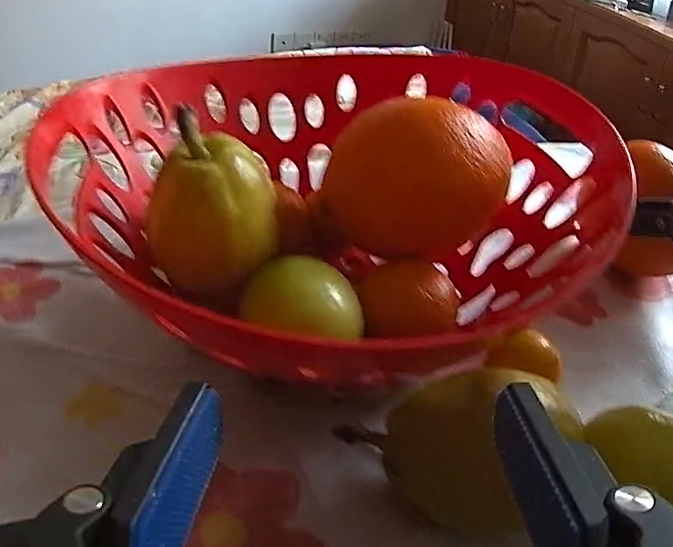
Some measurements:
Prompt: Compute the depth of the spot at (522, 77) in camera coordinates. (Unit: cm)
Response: About 26.1 cm from the camera.

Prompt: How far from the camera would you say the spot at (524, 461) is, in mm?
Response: The depth is 96 mm.

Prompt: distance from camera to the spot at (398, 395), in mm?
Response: Around 224 mm.

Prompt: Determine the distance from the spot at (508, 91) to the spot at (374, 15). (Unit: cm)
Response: About 200.7 cm apart.

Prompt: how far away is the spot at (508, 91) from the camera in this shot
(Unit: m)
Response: It's roughly 0.269 m from the lens.

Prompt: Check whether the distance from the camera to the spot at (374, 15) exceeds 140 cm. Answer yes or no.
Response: Yes.

